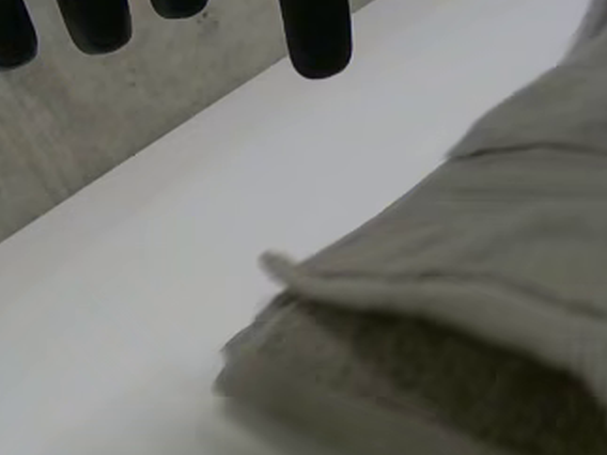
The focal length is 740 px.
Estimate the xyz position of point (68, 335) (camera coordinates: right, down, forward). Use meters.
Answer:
(-0.136, 0.063, 0.428)

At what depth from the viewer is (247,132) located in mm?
616

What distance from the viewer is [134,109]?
69.7cm

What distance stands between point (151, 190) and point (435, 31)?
28.3 centimetres

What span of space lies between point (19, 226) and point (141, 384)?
34.0cm

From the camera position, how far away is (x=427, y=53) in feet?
1.98

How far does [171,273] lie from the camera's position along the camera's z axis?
44.3 cm

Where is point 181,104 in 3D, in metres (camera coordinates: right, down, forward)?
(-0.118, -0.119, 0.725)

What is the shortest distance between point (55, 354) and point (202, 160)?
0.23 meters

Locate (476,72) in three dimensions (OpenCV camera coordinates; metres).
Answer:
(0.123, -0.110, 0.524)

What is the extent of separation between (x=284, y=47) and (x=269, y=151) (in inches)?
10.72

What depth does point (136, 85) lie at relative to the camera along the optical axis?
696 millimetres

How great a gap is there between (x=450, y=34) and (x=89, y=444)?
17.63 inches

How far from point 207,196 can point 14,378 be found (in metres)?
0.18

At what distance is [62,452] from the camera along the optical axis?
0.33m

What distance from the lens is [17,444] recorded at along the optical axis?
35.4 cm

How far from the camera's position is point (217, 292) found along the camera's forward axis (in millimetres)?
401

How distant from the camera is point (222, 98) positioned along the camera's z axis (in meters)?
0.74
